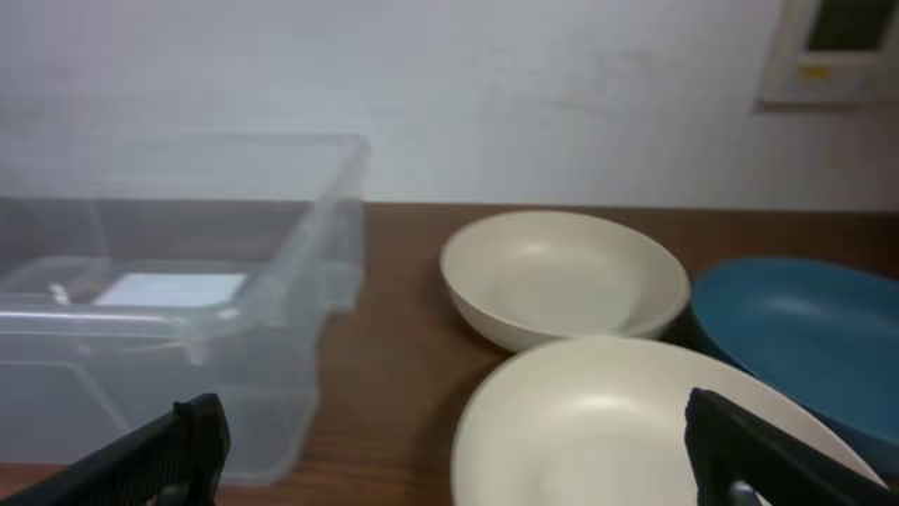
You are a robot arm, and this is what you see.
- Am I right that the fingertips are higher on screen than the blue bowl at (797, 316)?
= nope
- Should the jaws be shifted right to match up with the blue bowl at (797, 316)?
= yep
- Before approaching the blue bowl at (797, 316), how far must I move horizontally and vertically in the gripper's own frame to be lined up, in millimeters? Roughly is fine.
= 296 to the right / 138 down
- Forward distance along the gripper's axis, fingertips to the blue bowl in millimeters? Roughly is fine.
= 255
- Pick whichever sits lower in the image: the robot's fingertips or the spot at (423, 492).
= the spot at (423, 492)
